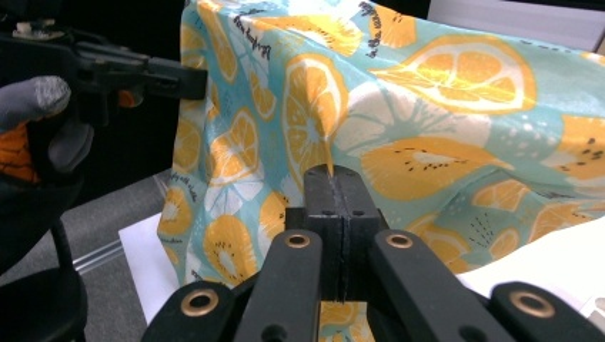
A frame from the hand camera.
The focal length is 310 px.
Depth to the spot at (x=102, y=255), please.

118.2 centimeters.

Please tell me the depth of the cloth @ (x=430, y=107) as seen from the camera.

12.2 centimeters.

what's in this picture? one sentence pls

A black gripper is pinching a light blue cloth printed with orange citrus and kiwi-like fruit, with another black gripper device and a gloved hand on the left.

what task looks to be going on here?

Looks like a fruit-print cloth is being handled with two grippers, maybe to spread or fold it.

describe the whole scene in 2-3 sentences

A light blue fabric with a yellow-orange fruit print hangs across the middle of the view, with the black jaws of the camera's gripper closed on it. On the left, a grey and orange glove is next to a second black gripper-like device that reaches the cloth's edge. Behind and below are a white surface, a grey floor and a dark background.

